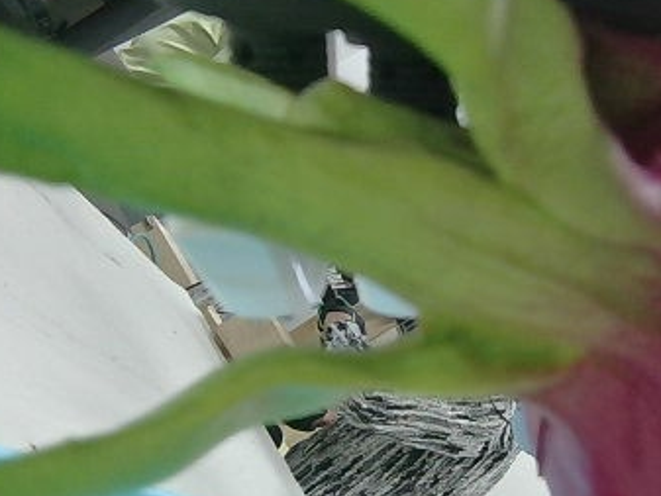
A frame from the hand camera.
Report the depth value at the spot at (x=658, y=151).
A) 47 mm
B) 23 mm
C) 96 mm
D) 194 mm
C

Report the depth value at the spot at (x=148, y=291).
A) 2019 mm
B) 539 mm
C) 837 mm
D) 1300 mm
D

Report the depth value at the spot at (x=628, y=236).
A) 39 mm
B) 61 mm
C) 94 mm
C

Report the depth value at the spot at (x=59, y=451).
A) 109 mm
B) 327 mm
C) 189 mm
A

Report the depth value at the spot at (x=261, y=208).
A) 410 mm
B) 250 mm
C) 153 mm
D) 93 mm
D

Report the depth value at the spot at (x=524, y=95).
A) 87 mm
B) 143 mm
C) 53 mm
A

